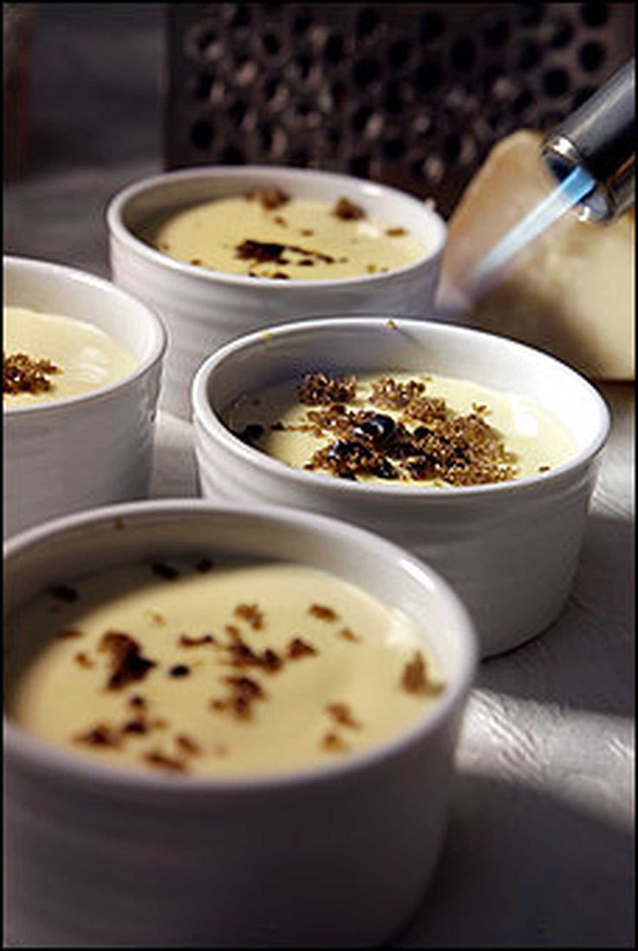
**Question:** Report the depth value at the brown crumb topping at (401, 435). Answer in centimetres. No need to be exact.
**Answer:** 58

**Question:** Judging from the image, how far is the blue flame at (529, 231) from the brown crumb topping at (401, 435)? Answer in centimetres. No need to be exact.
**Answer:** 13

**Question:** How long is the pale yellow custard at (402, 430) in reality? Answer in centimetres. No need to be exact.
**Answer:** 8

